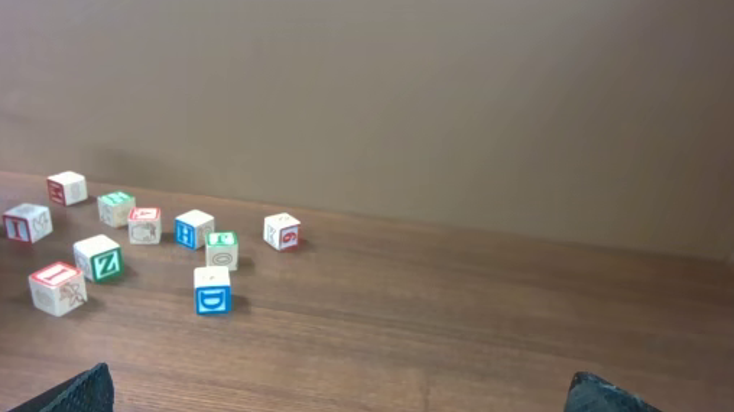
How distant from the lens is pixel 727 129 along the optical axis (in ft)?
1.915

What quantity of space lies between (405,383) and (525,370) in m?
0.104

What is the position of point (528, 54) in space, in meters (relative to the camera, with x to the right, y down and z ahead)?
(0.183, -0.173, 0.553)

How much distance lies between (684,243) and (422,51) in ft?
1.424

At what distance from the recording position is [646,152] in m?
0.597

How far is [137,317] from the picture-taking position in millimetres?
378

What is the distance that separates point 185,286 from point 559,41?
0.482m

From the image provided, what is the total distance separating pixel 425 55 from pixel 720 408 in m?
0.430

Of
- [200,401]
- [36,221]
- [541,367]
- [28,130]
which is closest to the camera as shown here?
[200,401]

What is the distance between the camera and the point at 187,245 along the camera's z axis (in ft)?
1.602

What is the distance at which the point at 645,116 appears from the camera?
57.9cm

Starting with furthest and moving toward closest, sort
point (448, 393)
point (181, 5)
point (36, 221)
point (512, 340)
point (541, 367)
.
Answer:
point (181, 5) > point (36, 221) > point (512, 340) > point (541, 367) > point (448, 393)

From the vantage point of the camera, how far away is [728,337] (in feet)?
1.527

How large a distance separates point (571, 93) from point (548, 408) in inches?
14.73

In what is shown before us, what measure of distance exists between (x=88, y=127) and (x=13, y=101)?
0.098m

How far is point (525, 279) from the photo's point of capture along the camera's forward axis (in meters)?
0.519

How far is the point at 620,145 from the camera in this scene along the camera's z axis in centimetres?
59.3

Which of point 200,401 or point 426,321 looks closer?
point 200,401

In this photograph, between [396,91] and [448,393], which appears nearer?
[448,393]

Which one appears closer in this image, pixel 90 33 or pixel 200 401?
pixel 200 401

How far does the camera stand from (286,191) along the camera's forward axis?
2.040 feet

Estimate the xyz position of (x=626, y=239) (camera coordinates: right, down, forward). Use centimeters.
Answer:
(34.6, 4.5, 64.3)

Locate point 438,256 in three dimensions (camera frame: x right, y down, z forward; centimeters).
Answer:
(8.1, 5.8, 54.3)
